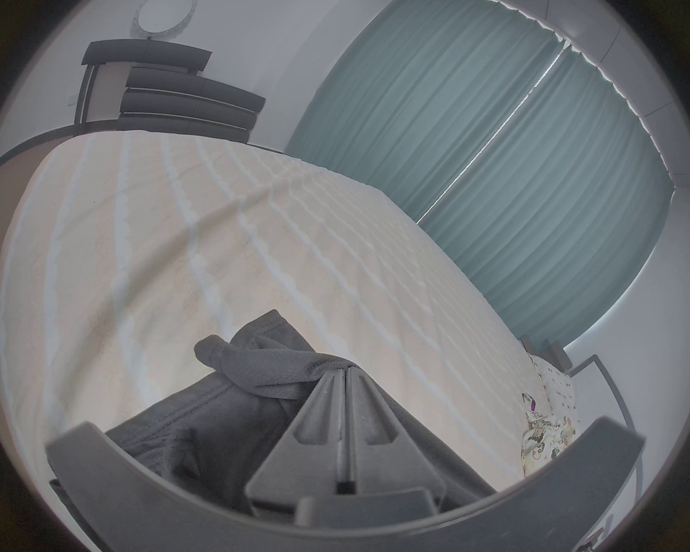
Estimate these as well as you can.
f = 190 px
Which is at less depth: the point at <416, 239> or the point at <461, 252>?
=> the point at <416, 239>
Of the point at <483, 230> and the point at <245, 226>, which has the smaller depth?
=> the point at <245, 226>
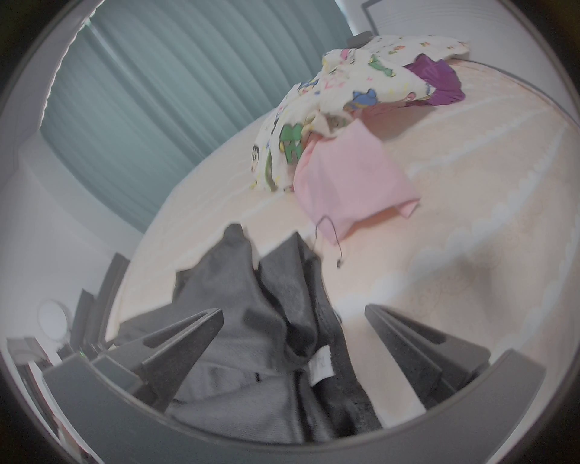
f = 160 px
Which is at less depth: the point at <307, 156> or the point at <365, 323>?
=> the point at <365, 323>
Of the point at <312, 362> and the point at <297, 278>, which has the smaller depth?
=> the point at <312, 362>
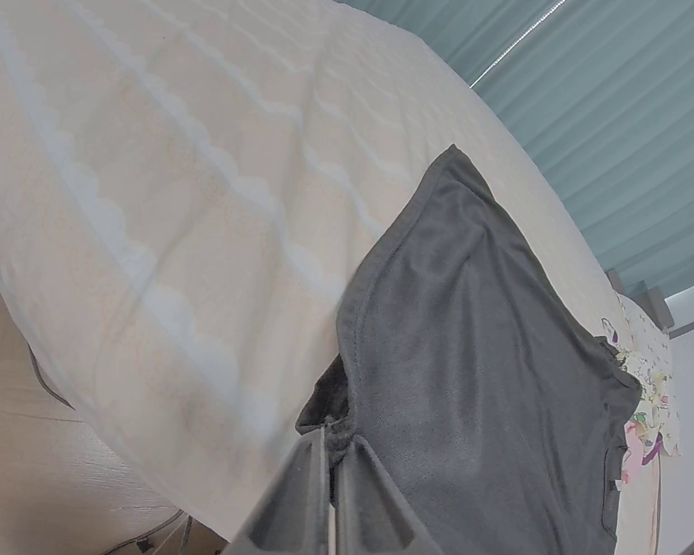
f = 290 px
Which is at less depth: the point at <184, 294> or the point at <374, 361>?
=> the point at <184, 294>
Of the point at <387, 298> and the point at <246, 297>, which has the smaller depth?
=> the point at <246, 297>
